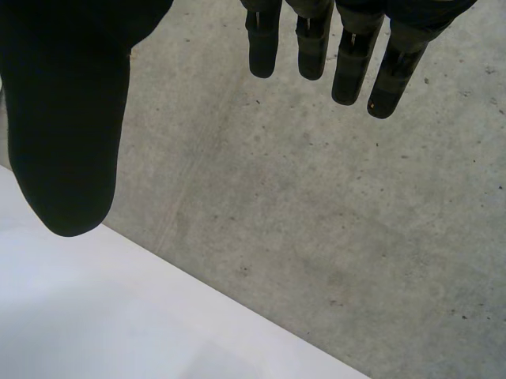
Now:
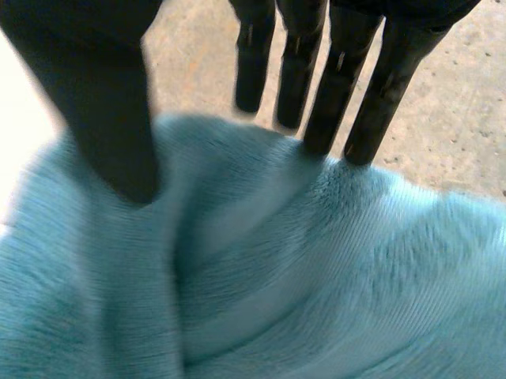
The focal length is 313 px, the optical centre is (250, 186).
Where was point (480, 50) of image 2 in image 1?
out of view
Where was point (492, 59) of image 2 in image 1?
out of view
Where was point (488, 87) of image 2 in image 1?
out of view
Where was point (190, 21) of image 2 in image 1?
out of view
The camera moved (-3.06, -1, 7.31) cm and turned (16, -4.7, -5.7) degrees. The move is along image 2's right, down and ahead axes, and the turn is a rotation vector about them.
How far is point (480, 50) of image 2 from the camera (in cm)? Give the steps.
In image 1: out of view, so can't triangulate
Estimated depth ~ 62.9 cm
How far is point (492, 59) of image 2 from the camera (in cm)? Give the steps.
In image 1: out of view, so can't triangulate
Estimated depth ~ 61.8 cm
